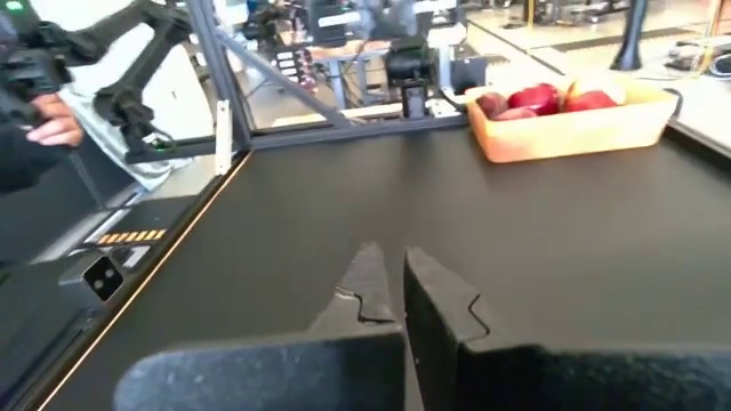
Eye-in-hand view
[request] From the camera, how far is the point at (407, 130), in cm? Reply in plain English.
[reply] In this image, the depth of the point at (407, 130) is roughly 72.9 centimeters.
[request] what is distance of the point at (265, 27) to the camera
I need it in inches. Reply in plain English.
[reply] The point at (265, 27) has a depth from the camera of 83.2 inches.
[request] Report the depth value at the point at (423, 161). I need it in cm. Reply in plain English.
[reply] The point at (423, 161) appears at a camera distance of 60.3 centimeters.
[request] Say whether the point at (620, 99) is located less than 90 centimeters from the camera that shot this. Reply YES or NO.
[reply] YES
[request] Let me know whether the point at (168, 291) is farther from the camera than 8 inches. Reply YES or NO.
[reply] YES
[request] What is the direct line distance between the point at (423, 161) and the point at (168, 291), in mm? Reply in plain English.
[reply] The straight-line distance between the point at (423, 161) and the point at (168, 291) is 405 millimeters.
